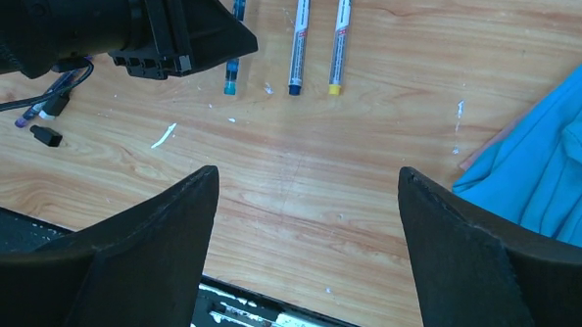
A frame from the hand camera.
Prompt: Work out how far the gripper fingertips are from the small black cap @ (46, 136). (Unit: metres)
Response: about 0.35 m

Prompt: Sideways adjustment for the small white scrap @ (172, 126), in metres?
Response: left by 0.12 m

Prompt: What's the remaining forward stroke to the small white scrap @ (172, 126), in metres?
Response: about 0.15 m

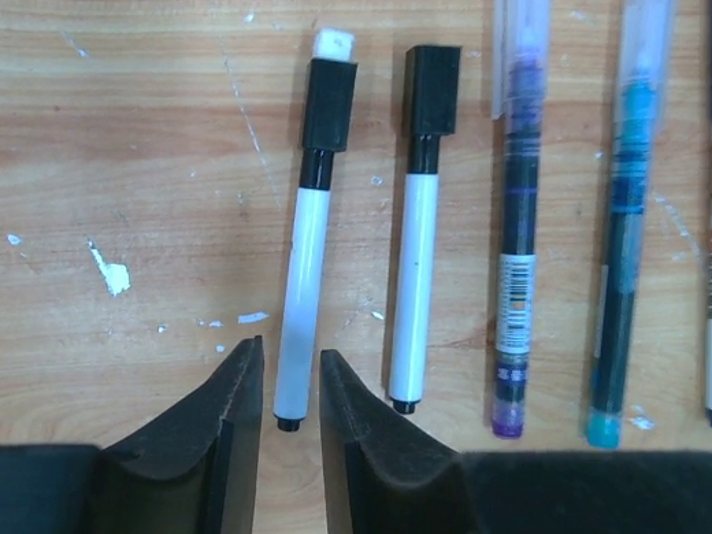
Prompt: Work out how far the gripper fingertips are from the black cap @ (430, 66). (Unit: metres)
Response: about 0.09 m

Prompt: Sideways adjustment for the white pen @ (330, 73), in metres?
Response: right by 0.01 m

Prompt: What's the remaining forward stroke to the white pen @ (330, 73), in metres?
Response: about 0.05 m

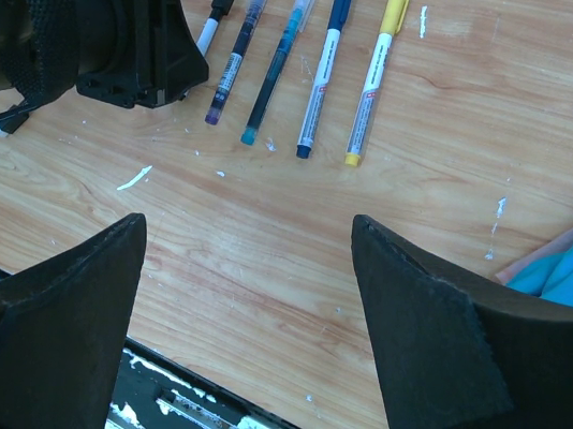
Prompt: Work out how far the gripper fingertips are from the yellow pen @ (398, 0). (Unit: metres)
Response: about 0.24 m

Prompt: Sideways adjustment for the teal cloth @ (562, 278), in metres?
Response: right by 0.17 m

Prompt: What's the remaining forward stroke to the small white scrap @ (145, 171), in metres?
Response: about 0.13 m

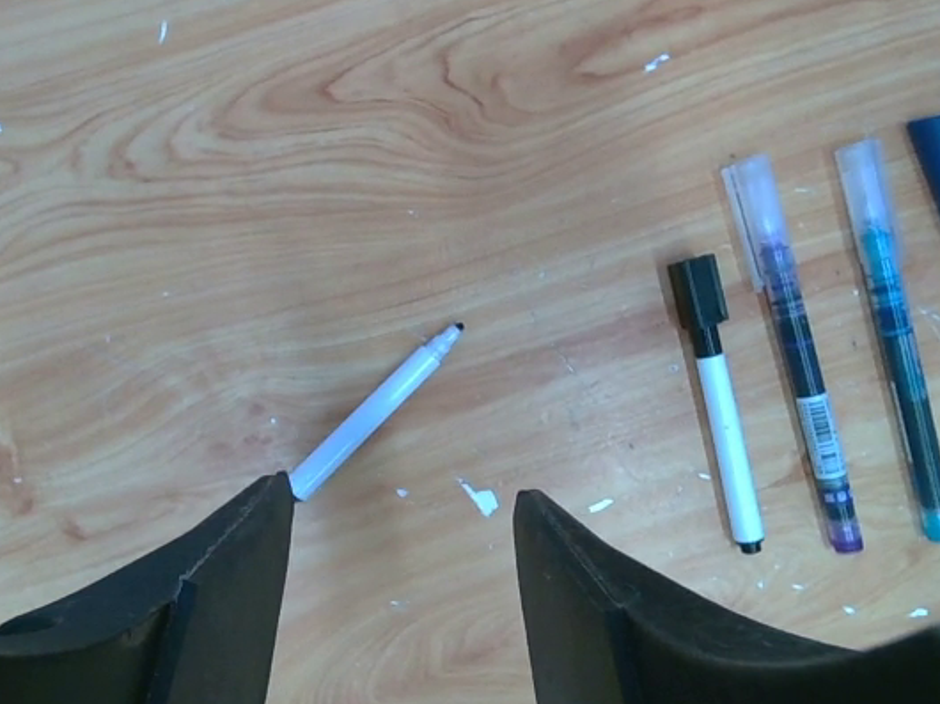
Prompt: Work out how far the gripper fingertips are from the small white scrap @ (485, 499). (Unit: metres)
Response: about 0.10 m

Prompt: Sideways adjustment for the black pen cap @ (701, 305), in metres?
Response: right by 0.10 m

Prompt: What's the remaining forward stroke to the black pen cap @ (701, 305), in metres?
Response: about 0.09 m

